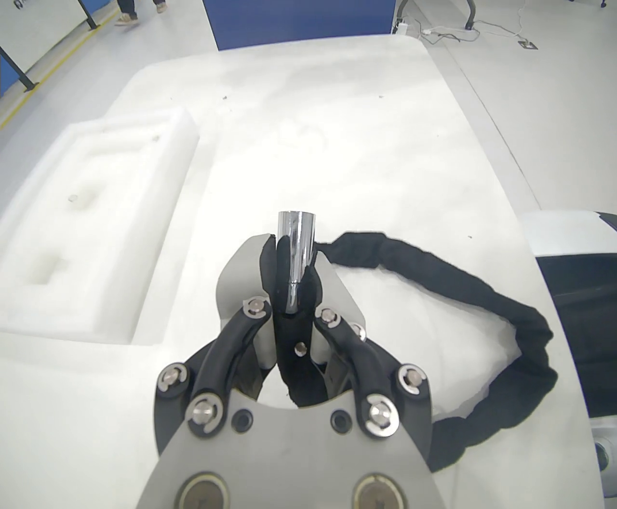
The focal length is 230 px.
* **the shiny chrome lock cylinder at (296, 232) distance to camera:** 11.9 cm
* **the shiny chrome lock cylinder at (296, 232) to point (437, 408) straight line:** 16.4 cm
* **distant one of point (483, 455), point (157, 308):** point (157, 308)
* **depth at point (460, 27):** 164.3 cm
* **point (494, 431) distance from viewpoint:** 13.7 cm
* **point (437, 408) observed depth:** 16.0 cm
